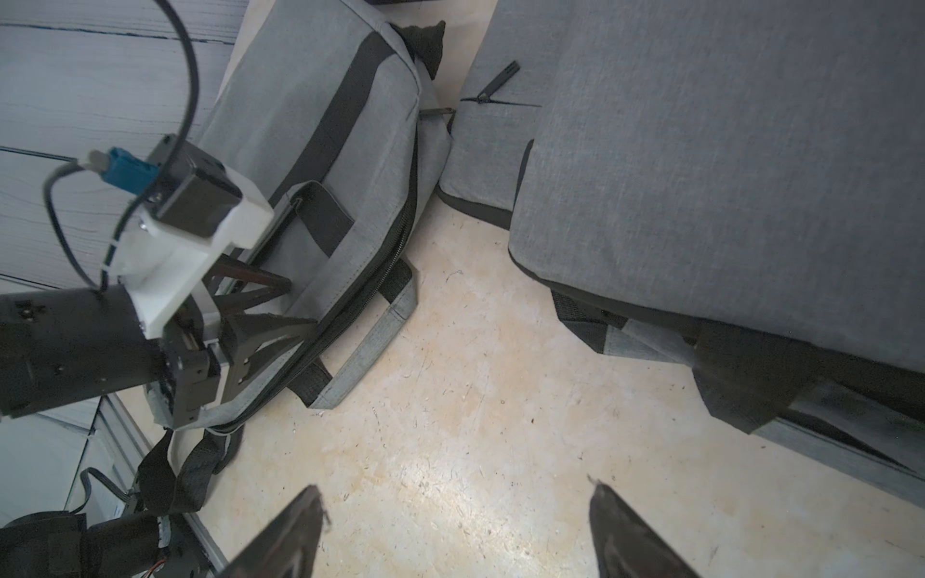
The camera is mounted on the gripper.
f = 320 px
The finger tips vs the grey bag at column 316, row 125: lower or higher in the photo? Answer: lower
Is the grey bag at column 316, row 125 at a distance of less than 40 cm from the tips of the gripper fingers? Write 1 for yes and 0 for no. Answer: 1
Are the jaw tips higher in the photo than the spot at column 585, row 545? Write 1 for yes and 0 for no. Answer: 1
